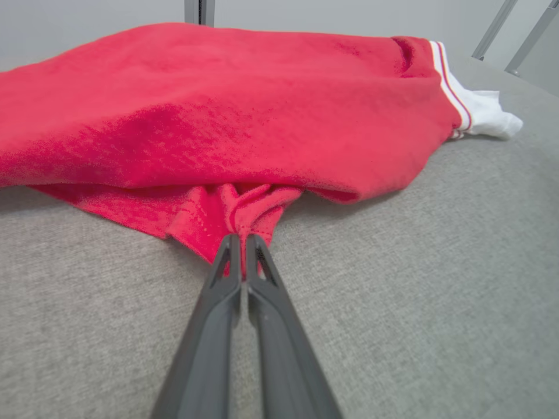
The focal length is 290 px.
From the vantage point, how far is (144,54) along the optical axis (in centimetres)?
17.8

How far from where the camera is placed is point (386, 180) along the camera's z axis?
161 millimetres

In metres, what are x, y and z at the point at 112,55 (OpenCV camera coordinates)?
(-0.112, -0.104, 0.182)

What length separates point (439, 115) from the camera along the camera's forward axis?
0.694 feet

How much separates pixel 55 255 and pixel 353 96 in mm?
168

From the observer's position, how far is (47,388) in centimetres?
8.2

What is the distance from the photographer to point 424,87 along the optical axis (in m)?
0.205

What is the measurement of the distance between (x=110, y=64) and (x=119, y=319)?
0.530ft

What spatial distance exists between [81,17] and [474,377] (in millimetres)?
684

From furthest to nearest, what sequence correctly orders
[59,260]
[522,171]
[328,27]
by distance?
1. [328,27]
2. [522,171]
3. [59,260]

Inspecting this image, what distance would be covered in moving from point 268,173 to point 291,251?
4.0cm

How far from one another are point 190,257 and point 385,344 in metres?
0.093

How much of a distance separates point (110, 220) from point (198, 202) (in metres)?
0.043

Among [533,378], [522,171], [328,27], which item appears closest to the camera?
[533,378]

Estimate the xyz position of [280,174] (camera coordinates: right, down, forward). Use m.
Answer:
(0.000, -0.016, 0.132)

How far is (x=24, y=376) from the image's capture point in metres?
0.082

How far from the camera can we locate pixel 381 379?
0.115m

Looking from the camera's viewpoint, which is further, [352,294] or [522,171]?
[522,171]

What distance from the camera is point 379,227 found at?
0.549 feet

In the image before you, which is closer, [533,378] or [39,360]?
[39,360]

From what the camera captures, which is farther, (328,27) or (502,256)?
(328,27)

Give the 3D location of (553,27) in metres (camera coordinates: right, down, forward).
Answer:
(0.843, -0.560, 0.923)

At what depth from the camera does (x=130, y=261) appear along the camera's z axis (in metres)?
0.116
